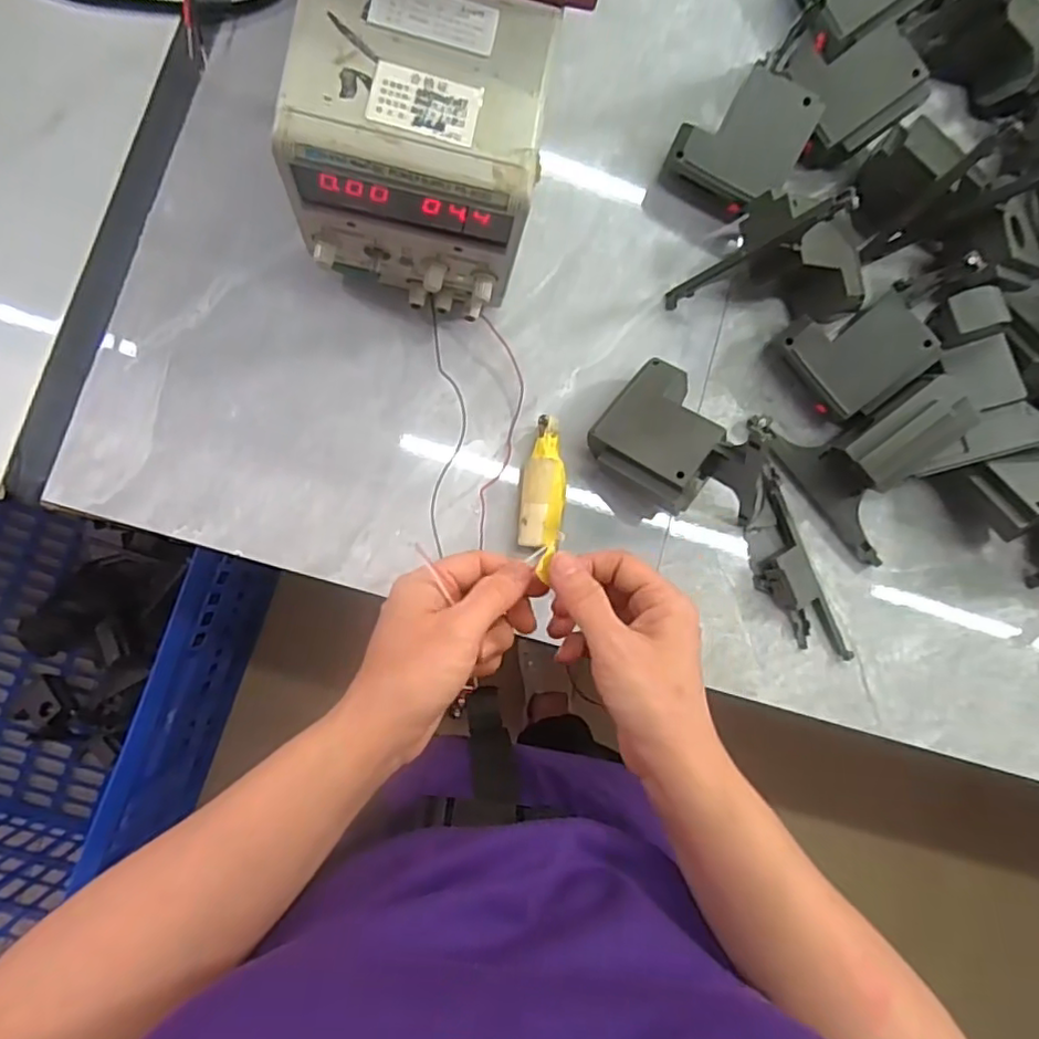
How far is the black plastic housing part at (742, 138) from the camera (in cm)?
47.4
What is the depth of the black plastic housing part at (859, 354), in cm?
46.0
